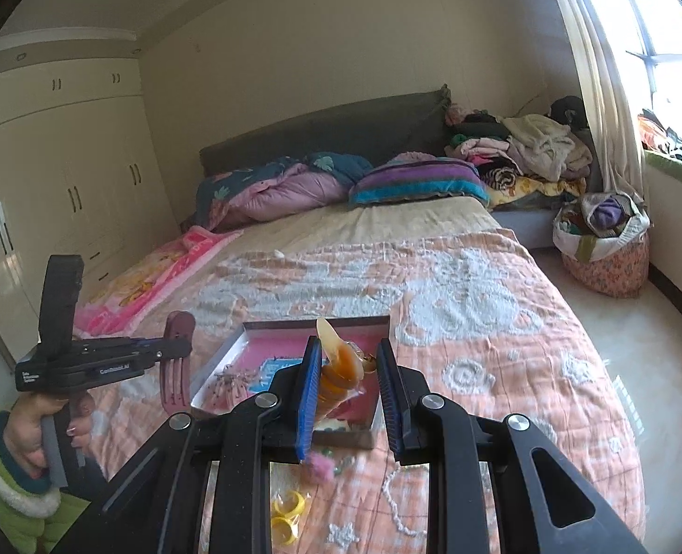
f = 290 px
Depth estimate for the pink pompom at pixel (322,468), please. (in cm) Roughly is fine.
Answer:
roughly 26 cm
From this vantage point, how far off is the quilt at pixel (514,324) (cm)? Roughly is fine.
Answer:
roughly 41 cm
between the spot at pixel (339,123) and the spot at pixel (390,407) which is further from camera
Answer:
the spot at pixel (339,123)
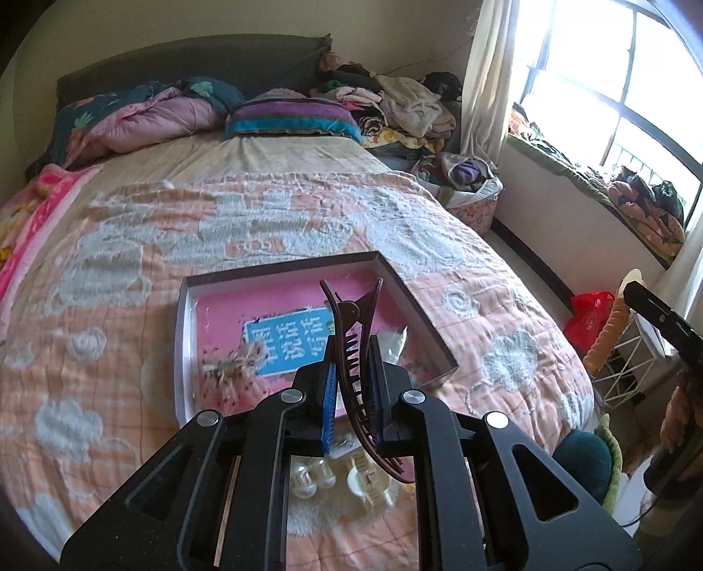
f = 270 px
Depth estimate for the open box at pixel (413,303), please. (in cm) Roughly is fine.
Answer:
roughly 36 cm
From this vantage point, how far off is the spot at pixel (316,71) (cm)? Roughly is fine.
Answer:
roughly 152 cm
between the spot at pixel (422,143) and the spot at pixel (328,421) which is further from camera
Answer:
the spot at pixel (422,143)
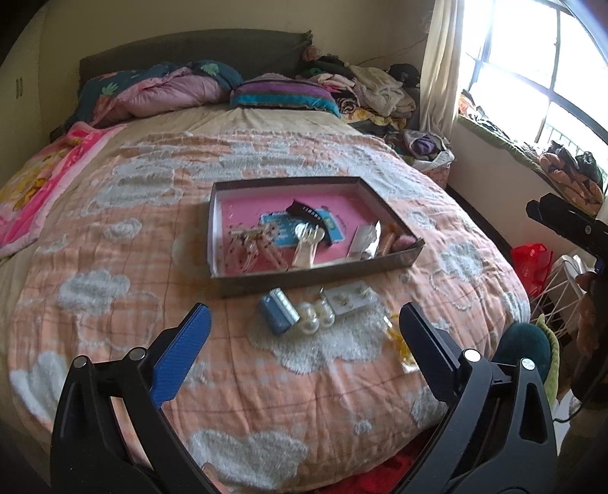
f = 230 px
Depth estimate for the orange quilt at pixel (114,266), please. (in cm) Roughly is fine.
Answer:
roughly 26 cm
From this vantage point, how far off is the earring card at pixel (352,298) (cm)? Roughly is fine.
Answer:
roughly 29 cm
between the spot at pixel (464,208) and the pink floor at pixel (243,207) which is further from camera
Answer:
the spot at pixel (464,208)
